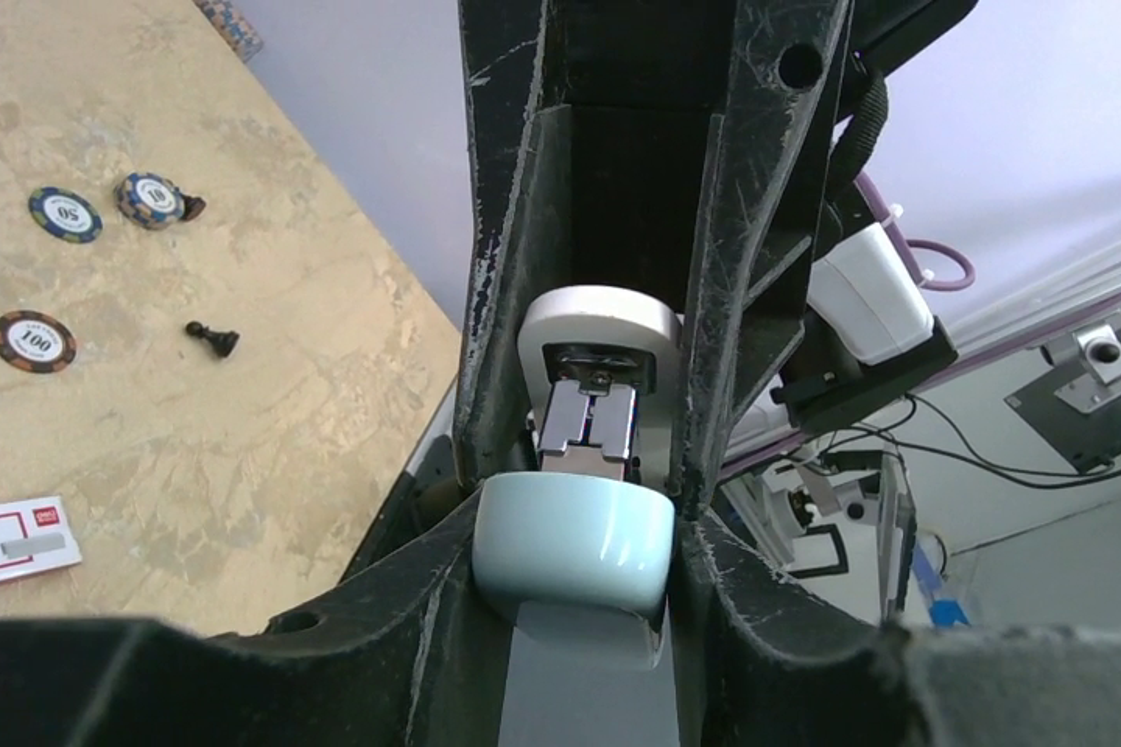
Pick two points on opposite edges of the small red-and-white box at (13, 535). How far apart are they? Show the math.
True size: about 3.8 cm
Opposite edges: (8, 502), (20, 576)
Size in the image = sqrt((20 - 8)^2 + (576 - 502)^2) = 75 px
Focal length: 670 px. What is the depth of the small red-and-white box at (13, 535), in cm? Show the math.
Distance from the camera = focal length * true size / size in the image = 670 * 3.8 / 75 = 33.9 cm
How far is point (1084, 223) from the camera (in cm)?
76.3
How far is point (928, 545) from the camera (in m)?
3.018
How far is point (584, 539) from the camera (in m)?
0.094
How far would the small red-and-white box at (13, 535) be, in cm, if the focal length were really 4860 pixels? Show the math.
Distance from the camera = focal length * true size / size in the image = 4860 * 3.8 / 75 = 246.2 cm
